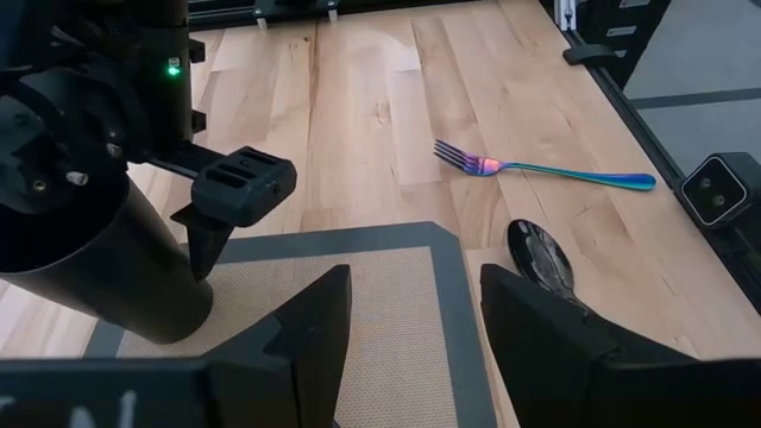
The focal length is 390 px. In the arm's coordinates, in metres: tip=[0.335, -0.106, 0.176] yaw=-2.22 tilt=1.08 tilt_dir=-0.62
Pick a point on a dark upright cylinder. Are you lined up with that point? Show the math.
Dark upright cylinder: pixel (82, 257)
Where the gripper would land, going straight down: below the picture
Error right in the picture: about -0.164 m
Error up in the picture: about 0.054 m
Picture right, in the arm's axes = (cos(yaw), sin(yaw)) = (cos(-2.22), sin(-2.22)) = (-0.605, -0.797)
Picture up, in the arm's axes = (-sin(yaw), cos(yaw)) = (0.797, -0.605)
Move = error right * picture right + error up * picture up = -0.164 * (-0.605, -0.797) + 0.054 * (0.797, -0.605) = (0.142, 0.098) m
Goal = tip + move = (0.335, -0.106) + (0.142, 0.098) = (0.477, -0.008) m
Distance to move = sqrt(0.142^2 + 0.098^2) = 0.173 m
Lined up (within 0.02 m)? 0.173 >= 0.02, so no
